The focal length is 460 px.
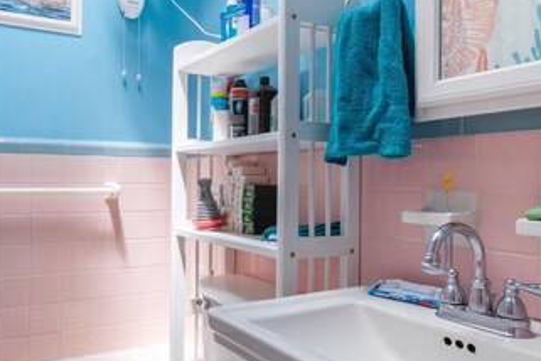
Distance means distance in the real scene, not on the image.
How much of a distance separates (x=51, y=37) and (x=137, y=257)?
95cm

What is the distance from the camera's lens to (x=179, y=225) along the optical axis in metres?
1.61

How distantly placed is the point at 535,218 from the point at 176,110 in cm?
113

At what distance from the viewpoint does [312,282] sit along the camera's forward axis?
1.27 meters

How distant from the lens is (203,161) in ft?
5.92

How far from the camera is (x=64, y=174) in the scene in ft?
5.43

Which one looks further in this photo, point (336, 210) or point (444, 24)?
point (336, 210)

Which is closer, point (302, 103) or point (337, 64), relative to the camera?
point (337, 64)

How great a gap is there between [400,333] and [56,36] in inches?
60.5

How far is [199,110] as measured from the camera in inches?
65.8

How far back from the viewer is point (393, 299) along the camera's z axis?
1038mm

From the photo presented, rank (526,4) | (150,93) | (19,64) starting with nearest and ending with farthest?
(526,4) < (19,64) < (150,93)

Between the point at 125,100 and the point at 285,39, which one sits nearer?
the point at 285,39

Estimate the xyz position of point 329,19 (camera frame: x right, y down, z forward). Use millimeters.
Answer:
(133, -399, 1163)

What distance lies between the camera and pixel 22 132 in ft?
5.18

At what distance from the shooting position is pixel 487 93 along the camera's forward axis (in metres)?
0.93

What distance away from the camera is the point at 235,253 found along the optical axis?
171 cm

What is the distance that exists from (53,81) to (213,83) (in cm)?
64

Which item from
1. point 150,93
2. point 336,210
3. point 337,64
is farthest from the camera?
point 150,93

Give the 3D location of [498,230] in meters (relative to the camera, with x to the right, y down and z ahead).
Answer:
(0.41, 0.09, 0.97)

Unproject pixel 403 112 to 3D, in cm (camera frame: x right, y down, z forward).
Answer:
(25, -14, 99)

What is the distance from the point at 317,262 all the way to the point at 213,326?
0.58 m

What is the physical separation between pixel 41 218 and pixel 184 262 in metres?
0.57
